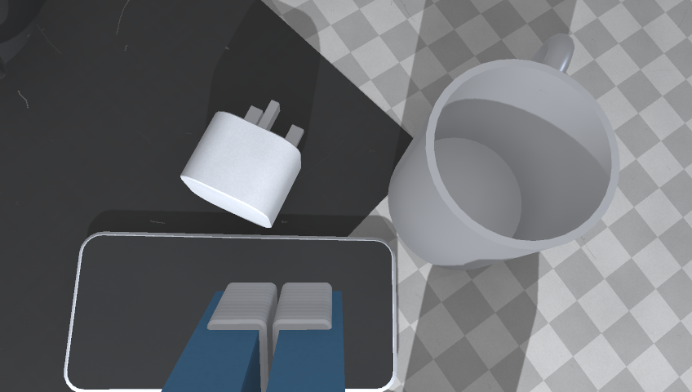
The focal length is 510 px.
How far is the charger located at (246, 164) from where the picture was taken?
about 0.208 m
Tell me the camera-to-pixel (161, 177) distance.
about 0.249 m
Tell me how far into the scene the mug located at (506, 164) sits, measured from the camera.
about 0.261 m
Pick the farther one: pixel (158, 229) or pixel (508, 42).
pixel (508, 42)
